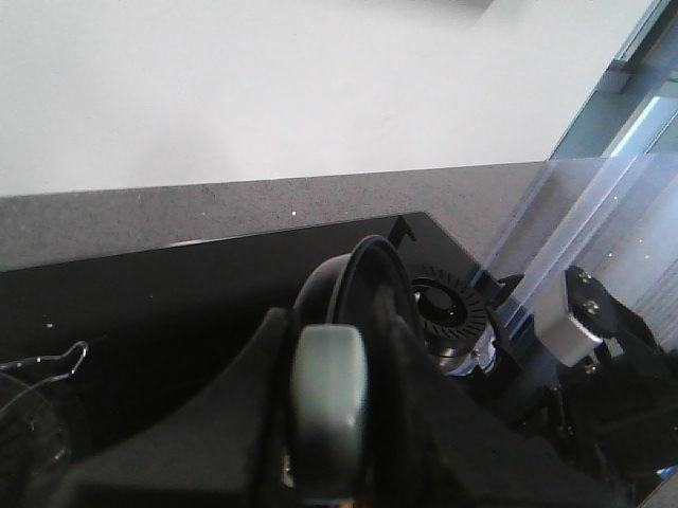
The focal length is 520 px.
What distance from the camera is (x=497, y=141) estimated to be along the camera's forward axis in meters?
0.918

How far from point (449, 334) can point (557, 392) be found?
0.644 feet

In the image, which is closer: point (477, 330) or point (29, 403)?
point (29, 403)

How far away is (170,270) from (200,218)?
9.6 cm

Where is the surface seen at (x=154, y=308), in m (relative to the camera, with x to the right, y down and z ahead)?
(-0.164, 0.069, 0.460)

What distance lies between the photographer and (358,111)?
2.256ft

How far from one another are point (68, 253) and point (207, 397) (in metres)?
0.461

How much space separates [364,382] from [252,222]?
0.528 m

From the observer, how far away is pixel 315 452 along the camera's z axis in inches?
3.44

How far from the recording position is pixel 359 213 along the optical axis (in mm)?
701

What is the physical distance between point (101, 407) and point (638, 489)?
0.348 meters

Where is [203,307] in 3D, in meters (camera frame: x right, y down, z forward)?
(-0.125, 0.071, 0.479)

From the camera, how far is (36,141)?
0.482 m

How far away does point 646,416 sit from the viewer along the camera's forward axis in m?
0.269

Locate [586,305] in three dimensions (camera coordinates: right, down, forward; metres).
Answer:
(0.126, 0.038, 0.267)

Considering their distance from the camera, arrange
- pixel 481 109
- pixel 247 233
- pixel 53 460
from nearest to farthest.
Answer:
pixel 53 460 → pixel 247 233 → pixel 481 109

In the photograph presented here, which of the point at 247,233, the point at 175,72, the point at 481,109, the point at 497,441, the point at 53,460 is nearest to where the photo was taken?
the point at 497,441

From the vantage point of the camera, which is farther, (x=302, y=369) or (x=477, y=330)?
(x=477, y=330)

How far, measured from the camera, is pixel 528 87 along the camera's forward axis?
857 mm

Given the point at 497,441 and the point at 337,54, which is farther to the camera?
the point at 337,54

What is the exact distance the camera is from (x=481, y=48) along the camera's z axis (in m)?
0.733

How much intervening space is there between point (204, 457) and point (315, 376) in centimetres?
3.0

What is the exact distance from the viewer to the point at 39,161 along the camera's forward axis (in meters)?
0.497
